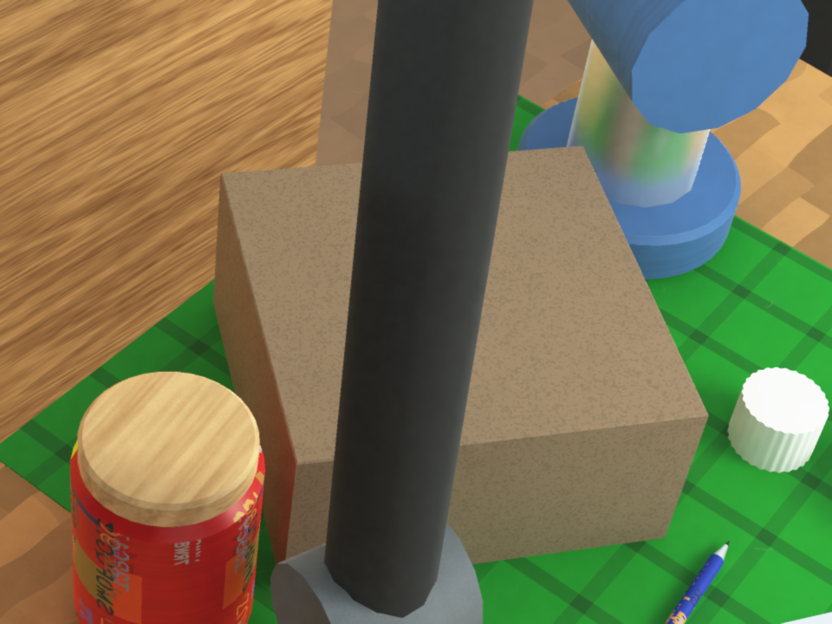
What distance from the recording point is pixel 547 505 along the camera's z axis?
0.864 m

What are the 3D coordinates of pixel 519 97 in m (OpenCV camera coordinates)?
(0.066, -0.137, 1.147)

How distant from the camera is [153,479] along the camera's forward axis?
744 millimetres

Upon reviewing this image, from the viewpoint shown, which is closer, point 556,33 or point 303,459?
point 303,459

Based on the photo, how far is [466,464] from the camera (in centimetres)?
82.4

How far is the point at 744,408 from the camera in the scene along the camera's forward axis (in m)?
0.942

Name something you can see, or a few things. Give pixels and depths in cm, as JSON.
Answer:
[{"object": "jar", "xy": [165, 503], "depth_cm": 73.6}]

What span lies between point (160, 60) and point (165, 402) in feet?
2.182

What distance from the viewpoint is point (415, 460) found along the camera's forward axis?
64.9 centimetres

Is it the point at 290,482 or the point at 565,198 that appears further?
the point at 565,198

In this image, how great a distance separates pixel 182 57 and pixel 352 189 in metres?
0.528

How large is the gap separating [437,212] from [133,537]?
25.1 centimetres

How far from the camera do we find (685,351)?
100.6 cm

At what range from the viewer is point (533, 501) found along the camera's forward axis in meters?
0.858

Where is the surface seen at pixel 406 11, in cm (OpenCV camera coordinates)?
(-0.3, -8.7, 52.2)

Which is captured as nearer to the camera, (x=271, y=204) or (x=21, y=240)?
(x=271, y=204)

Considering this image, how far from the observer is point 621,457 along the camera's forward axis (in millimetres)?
850

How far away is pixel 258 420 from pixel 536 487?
0.459 feet
